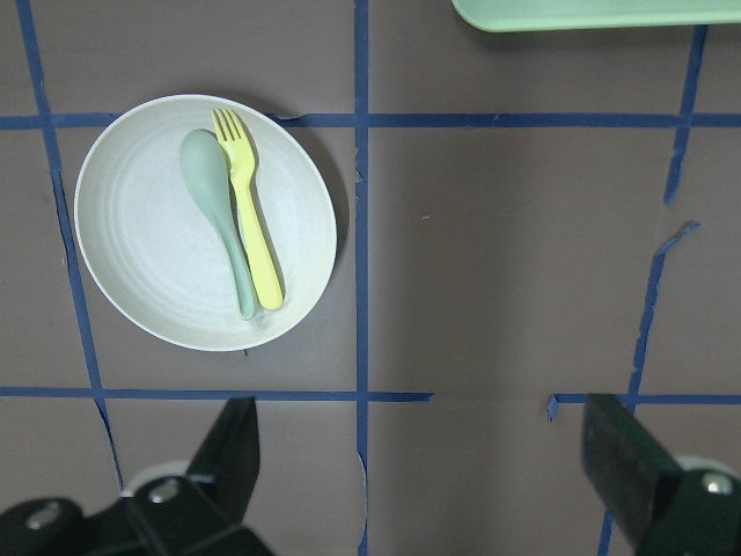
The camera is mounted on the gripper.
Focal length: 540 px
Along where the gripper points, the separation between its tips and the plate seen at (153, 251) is 282 mm.
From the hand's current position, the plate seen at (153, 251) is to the left.
